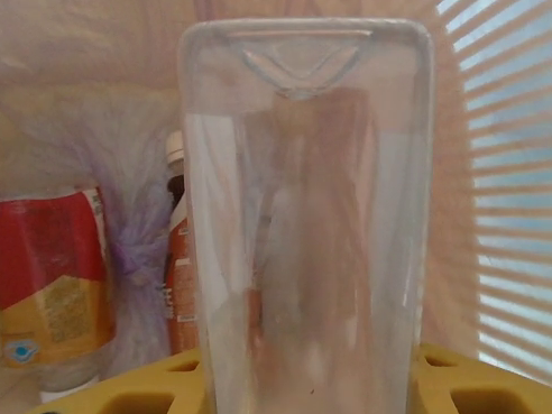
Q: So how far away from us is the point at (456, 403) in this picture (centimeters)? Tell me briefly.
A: In this image, the depth of the point at (456, 403) is roughly 6.9 centimeters.
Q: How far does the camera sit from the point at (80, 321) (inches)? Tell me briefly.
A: From the lens, the point at (80, 321) is about 9.3 inches away.
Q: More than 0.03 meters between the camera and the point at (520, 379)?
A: yes
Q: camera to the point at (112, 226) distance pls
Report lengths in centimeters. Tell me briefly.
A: From the viewpoint of this photo, the point at (112, 226) is 28.8 centimeters away.
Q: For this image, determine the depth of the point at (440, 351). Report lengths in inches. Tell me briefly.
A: From the viewpoint of this photo, the point at (440, 351) is 3.2 inches away.
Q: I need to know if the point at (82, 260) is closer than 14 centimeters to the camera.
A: no
